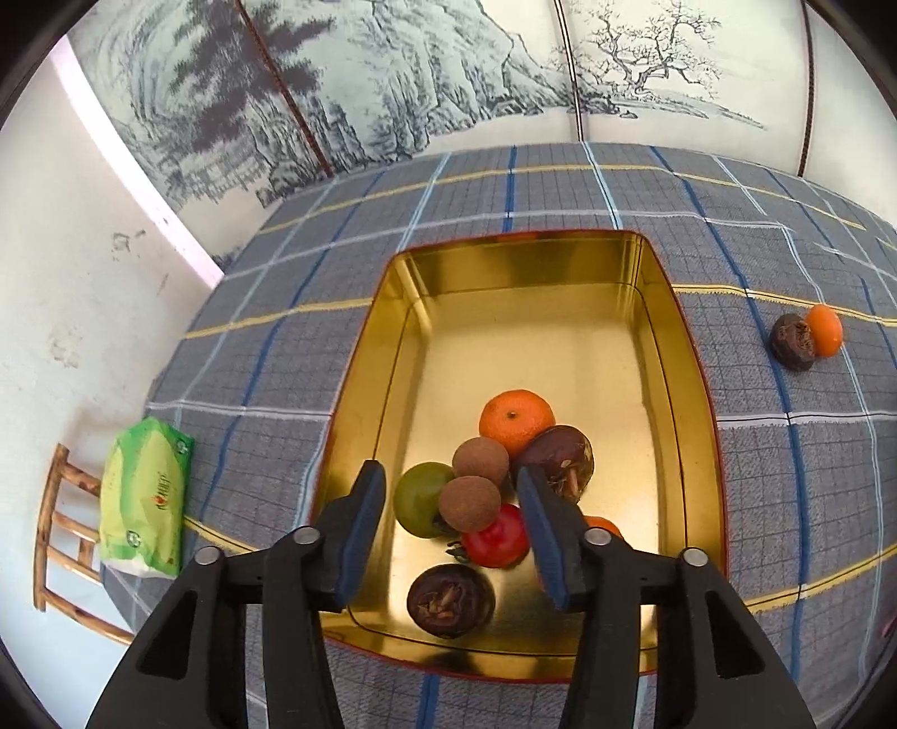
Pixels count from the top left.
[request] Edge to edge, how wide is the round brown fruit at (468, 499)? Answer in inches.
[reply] 1.0 in.
